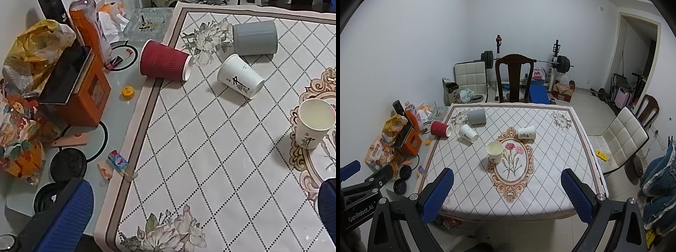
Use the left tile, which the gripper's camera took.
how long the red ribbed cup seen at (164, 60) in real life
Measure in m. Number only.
0.117
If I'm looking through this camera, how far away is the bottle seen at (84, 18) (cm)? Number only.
64.1
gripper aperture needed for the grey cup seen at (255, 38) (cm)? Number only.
11.2
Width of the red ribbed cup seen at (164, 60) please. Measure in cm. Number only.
7.8
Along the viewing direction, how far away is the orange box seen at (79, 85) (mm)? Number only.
566
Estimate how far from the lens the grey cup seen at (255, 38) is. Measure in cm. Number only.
70.1
